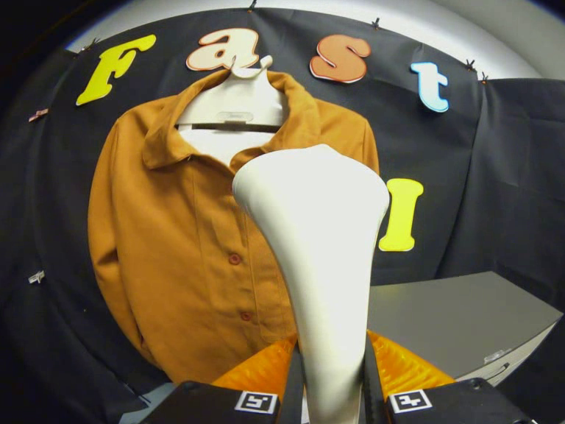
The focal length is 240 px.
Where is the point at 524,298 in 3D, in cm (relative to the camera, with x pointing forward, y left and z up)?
(33.3, -59.8, -24.2)

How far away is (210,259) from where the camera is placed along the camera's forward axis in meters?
0.300

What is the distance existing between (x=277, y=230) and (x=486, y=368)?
0.430 m

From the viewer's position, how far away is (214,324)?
308mm

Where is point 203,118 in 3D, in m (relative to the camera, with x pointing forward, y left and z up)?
(0.288, 0.111, 0.142)

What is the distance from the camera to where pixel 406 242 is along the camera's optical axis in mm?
879

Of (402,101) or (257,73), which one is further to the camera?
(402,101)

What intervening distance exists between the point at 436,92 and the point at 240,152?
3.041 feet

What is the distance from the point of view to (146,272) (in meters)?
0.281

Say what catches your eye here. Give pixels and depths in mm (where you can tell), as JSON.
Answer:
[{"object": "orange-brown button shirt", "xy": [182, 253], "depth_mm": 292}, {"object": "white hanger", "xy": [235, 102]}, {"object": "white garment steamer", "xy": [322, 253], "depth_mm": 105}]

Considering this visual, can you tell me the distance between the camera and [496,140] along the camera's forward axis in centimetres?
74.6

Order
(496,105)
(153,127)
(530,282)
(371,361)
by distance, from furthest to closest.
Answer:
(496,105) > (530,282) > (153,127) > (371,361)

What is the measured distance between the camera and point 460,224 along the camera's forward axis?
89.7cm

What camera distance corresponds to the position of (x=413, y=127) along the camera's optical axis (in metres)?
0.771

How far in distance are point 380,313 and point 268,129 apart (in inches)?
16.21

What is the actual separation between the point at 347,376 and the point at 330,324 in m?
0.034

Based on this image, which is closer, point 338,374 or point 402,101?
point 338,374

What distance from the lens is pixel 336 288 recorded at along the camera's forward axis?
0.102 metres
